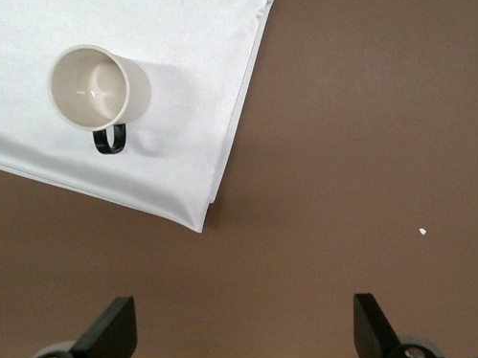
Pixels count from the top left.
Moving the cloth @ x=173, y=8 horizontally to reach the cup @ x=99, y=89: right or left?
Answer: left
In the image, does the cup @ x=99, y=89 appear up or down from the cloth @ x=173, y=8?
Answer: down
